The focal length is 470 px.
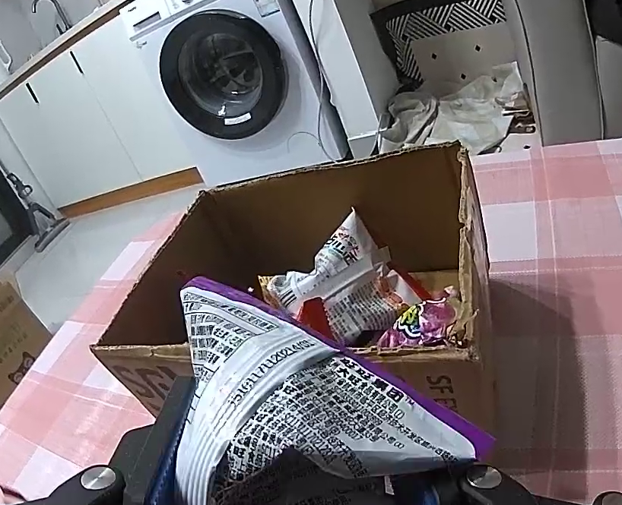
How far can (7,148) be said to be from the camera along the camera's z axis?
2.826 m

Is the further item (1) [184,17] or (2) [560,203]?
(1) [184,17]

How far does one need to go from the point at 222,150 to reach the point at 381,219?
1.889 metres

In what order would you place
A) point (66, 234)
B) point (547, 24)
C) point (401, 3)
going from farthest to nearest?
point (66, 234) > point (401, 3) > point (547, 24)

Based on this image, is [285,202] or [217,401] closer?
[217,401]

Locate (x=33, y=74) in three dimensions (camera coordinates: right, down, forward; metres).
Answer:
(-1.731, -1.158, 2.422)

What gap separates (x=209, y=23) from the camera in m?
1.746

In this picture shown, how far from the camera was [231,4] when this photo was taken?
66.01 inches

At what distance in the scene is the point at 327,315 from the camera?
30.2 centimetres

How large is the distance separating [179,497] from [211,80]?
6.973 feet

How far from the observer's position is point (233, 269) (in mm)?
405

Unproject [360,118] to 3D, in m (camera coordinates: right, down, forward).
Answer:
(0.195, -0.530, 1.785)

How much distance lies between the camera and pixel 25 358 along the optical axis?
150.0 cm

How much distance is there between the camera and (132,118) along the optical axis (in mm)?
2375

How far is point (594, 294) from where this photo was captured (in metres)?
0.299

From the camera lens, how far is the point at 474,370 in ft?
0.565

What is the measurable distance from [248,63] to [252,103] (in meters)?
0.183

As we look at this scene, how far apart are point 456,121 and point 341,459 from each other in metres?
1.843

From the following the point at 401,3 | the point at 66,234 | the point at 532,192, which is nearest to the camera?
the point at 532,192

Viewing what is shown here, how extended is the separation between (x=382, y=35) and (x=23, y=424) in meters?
2.166

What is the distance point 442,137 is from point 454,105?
33.4 cm

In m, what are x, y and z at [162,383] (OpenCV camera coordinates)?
(-0.087, 0.076, 0.255)

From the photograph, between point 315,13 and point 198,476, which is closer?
point 198,476
